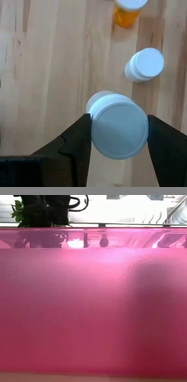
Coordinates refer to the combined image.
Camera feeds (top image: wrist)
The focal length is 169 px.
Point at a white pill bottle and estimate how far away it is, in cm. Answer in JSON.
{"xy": [117, 127], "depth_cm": 9.8}
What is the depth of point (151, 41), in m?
0.276
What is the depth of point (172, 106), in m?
0.275
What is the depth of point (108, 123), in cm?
9.8
